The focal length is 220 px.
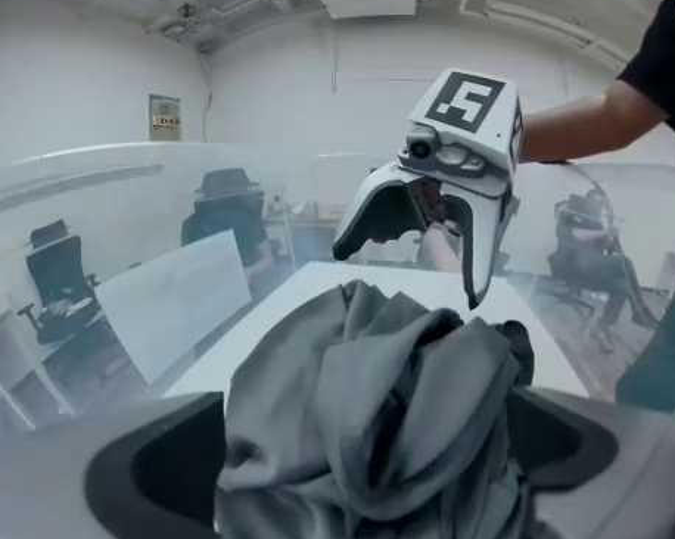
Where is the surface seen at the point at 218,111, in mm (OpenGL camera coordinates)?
(-1626, 2099, -2509)

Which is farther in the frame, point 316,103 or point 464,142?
point 316,103

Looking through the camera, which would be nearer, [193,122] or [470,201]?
[470,201]

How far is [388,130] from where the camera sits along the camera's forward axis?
7.071 ft

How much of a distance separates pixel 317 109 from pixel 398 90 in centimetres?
91.2

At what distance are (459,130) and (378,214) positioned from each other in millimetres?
111

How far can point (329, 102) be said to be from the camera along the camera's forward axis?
7.196 feet

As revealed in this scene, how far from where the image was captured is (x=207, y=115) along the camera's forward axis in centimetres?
256.9

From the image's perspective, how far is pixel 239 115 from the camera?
2475 millimetres

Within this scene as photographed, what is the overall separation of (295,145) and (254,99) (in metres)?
0.853

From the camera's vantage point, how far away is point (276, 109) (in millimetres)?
2355

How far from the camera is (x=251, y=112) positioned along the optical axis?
243.0 centimetres

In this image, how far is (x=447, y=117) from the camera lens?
0.143 m

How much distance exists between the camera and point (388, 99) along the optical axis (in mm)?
2031

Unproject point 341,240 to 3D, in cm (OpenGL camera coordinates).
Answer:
(0.3, 2.8, -21.7)

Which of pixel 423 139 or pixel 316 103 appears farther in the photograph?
pixel 316 103

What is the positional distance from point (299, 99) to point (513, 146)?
2.890m

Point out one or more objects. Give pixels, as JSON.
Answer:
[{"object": "garment", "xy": [366, 393]}]
